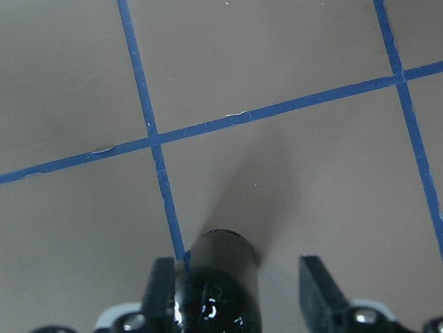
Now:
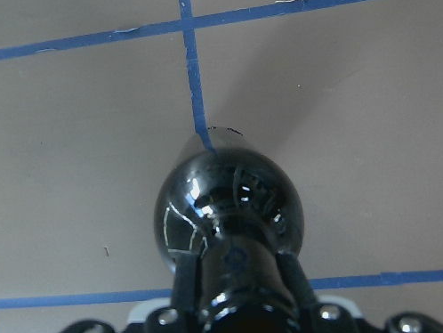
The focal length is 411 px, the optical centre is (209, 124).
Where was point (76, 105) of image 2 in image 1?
[63, 220]
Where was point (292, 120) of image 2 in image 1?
[253, 216]
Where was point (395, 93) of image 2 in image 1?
[338, 184]
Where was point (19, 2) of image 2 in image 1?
[7, 134]
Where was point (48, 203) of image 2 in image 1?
[43, 313]
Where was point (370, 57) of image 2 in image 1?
[312, 155]
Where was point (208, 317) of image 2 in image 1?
moved
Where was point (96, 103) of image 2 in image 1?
[80, 217]
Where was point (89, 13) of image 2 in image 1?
[69, 139]
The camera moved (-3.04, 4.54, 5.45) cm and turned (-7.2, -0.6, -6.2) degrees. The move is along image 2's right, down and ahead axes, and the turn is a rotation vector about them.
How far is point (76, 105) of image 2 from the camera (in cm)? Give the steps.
Match in image 1: (63, 220)
Lens distortion: small
Without the rotation = (63, 220) rotated by (7.2, 0.6, 6.2) degrees = (64, 151)
Parallax in y = 151 − 105 = 46 px
Pixels from centre = 151 − 124 = 27 px
Depth = (focal length × move down − pixels from centre × move ahead) ÷ parallax = (411 × 4.54 − 27 × 5.45) ÷ 46 = (1865.94 − 147.15) ÷ 46 = 1718.79 ÷ 46 = 37.4 cm
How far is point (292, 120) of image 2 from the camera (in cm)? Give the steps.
Match in image 1: (253, 216)
Lens distortion: small
Without the rotation = (253, 216) rotated by (7.2, 0.6, 6.2) degrees = (249, 167)
Parallax in y = 167 − 120 = 47 px
Pixels from centre = 167 − 124 = 43 px
Depth = (focal length × move down − pixels from centre × move ahead) ÷ parallax = (411 × 4.54 − 43 × 5.45) ÷ 47 = (1865.94 − 234.35) ÷ 47 = 1631.59 ÷ 47 = 34.7 cm
